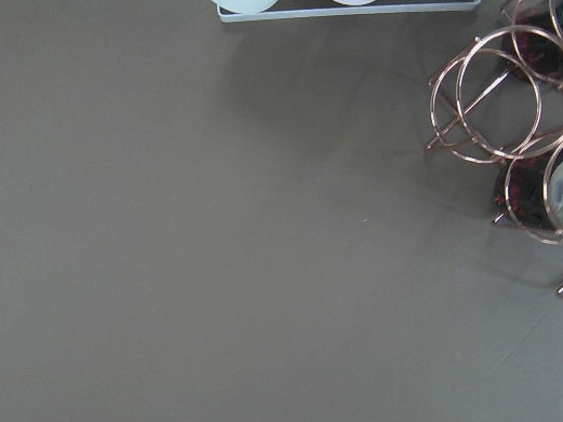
Query: What distance separates point x=409, y=90 from the camera, in centimetres? Tell me briefly.
Result: 43.9 cm.
Query: Depth estimate for point x=330, y=143, please. Use centimetres. Tell me briefly.
Result: Estimated at 43.9 cm.
Query: What is the depth value of point x=272, y=209, in centimetres? Tell me briefly.
Result: I'd say 43.9 cm.
Query: What is the distance between the camera and point x=402, y=239, in centimetres? Tell me briefly.
Result: It's about 43.9 cm away.
Query: does point x=0, y=18 exceed 100 cm in distance from the camera
Result: no
Query: From this vantage point, how far off is point x=386, y=340, in centimetres? Tell me briefly.
Result: Approximately 43.8 cm.
Query: What's the distance to point x=469, y=4 from the camera position, in centimetres? Tell me briefly.
Result: Estimated at 43.8 cm.
